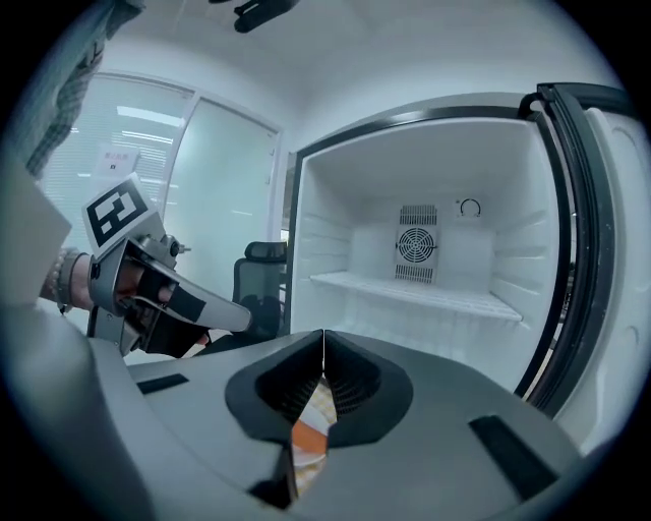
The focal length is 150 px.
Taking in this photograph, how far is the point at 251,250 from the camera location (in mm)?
1143

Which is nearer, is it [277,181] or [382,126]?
[382,126]

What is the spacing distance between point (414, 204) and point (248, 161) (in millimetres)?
1651

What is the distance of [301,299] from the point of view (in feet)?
1.006

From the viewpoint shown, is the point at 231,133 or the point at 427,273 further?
the point at 231,133

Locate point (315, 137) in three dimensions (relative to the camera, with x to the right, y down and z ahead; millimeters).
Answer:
(-97, -1185, 1309)

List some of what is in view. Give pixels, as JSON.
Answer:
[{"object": "orange food", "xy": [308, 438]}]

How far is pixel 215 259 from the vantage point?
49.22 inches

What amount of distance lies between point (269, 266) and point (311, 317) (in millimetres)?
915

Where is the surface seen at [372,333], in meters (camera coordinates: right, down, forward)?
(0.131, 0.213, 0.389)

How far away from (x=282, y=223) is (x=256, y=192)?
0.424m

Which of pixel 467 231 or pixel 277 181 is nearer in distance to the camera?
pixel 467 231

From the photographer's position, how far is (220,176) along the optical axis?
1.166 meters

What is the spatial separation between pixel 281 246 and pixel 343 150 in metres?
1.056

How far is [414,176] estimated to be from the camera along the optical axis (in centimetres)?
27.0

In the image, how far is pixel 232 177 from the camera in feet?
4.111

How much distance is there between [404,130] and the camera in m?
0.164

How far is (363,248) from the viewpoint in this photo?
16.63 inches
